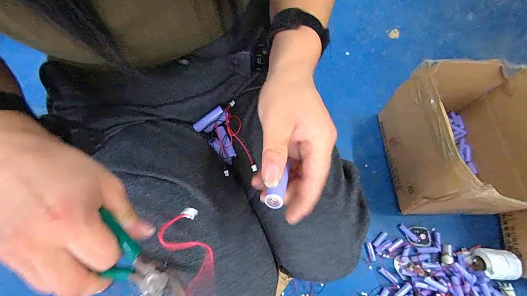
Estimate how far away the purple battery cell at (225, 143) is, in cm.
35.0
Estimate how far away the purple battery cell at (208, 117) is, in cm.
33.9
